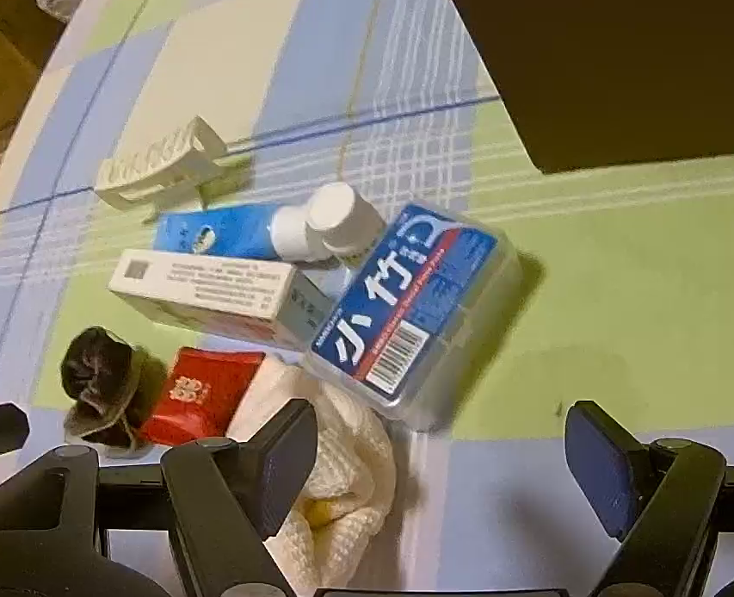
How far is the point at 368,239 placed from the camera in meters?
0.277

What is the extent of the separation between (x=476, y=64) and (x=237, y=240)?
0.160m

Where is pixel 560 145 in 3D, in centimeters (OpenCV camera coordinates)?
(8.1, -6.5, 25.9)

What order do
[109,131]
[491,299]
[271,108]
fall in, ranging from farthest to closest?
[109,131] → [271,108] → [491,299]

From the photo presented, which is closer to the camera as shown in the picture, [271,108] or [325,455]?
[325,455]

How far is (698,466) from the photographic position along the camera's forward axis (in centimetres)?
8.3

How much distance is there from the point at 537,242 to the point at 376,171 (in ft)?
0.330

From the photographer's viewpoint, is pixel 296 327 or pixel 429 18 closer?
pixel 296 327

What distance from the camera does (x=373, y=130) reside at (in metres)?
0.344

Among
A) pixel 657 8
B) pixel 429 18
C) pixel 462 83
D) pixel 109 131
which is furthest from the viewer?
pixel 109 131

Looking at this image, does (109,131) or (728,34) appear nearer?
(728,34)

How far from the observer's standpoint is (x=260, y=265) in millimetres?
285

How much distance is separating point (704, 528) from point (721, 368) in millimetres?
167

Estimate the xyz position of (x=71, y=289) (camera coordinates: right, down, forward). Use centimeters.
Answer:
(-20.8, -0.4, 42.0)

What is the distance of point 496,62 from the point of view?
22.2 cm

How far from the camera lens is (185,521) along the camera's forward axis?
7.7 centimetres

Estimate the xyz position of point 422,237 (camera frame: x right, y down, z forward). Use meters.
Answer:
(0.023, -0.025, 0.260)

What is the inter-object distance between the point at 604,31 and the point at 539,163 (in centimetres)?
8.6

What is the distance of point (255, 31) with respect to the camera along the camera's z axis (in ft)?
1.457

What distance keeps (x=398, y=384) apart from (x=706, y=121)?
0.525 ft

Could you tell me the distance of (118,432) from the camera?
0.312 meters

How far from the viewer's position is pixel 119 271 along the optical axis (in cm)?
33.7

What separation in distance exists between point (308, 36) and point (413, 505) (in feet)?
1.021
